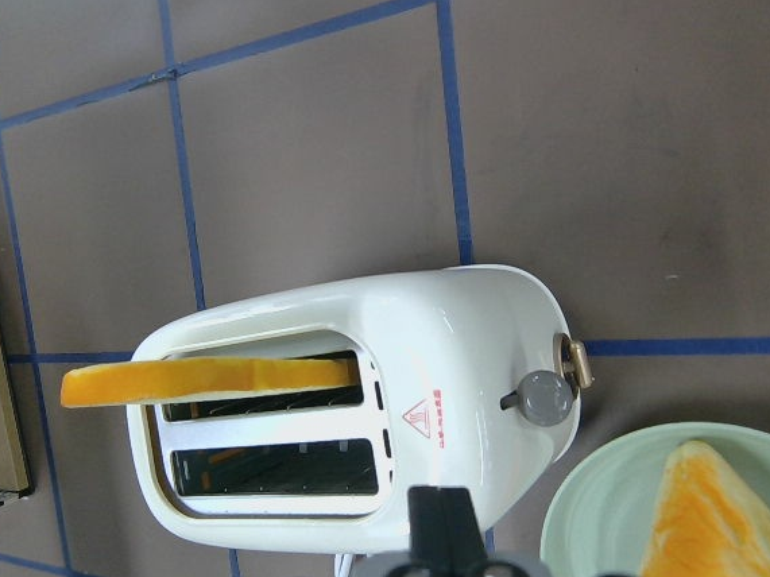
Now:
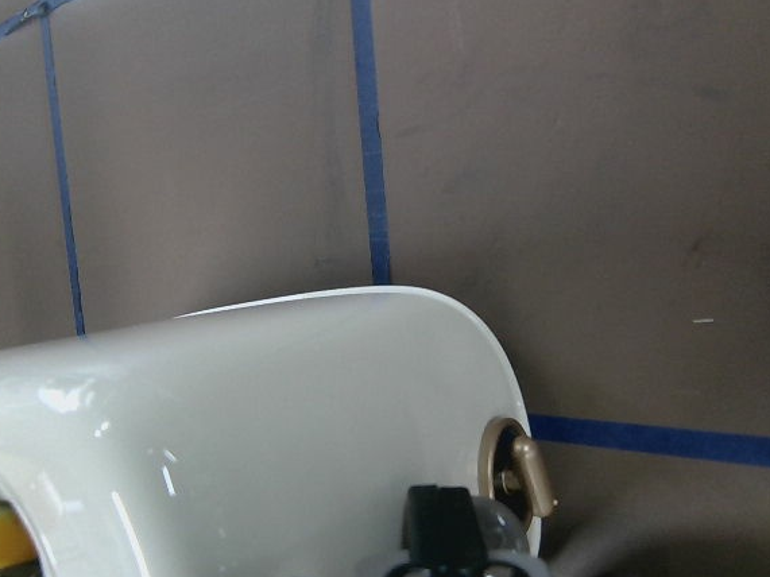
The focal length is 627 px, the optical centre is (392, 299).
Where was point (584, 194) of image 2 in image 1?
[600, 208]
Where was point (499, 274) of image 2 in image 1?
[548, 257]
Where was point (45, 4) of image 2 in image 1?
[174, 71]
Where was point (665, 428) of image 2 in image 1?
[652, 339]
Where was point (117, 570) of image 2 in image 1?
[452, 381]
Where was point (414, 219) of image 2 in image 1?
[490, 225]
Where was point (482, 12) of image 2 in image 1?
[534, 101]
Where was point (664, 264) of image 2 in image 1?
[648, 247]
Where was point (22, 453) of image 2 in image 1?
[393, 336]
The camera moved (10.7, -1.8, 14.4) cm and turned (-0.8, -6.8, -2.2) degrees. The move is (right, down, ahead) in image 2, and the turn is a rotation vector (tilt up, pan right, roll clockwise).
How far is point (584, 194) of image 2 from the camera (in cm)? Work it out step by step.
In image 1: (600, 208)
Lens distortion: small
Corrected for the turn = (600, 208) rotated by (0.8, 6.8, 2.2) degrees = (691, 204)
Shift in x = 691 - 584 = 107 px
Pixels from centre = 691 - 392 = 299 px
Depth = (focal length · move right - pixels from centre · move ahead) / shift = (627 · 10.7 - 299 · 14.4) / 107 = (6708.9 - 4305.6) / 107 = 2403.3 / 107 = 22.5 cm
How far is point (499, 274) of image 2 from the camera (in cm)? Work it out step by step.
In image 1: (548, 257)
Lens distortion: small
Corrected for the turn = (548, 257) rotated by (0.8, 6.8, 2.2) degrees = (632, 254)
Shift in x = 632 - 499 = 133 px
Pixels from centre = 632 - 392 = 240 px
Depth = (focal length · move right - pixels from centre · move ahead) / shift = (627 · 10.7 - 240 · 14.4) / 133 = (6708.9 - 3456) / 133 = 3252.9 / 133 = 24.5 cm
